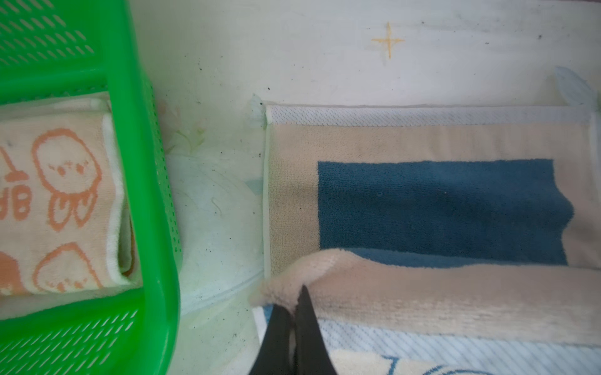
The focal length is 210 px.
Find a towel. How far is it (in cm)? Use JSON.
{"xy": [61, 182], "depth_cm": 15.1}
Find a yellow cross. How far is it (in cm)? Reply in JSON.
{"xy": [391, 42], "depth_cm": 21.8}
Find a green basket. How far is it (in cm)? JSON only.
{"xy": [67, 42], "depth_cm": 16.4}
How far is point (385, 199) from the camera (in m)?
0.208
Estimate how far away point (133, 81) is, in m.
0.104
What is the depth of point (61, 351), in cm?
14.4
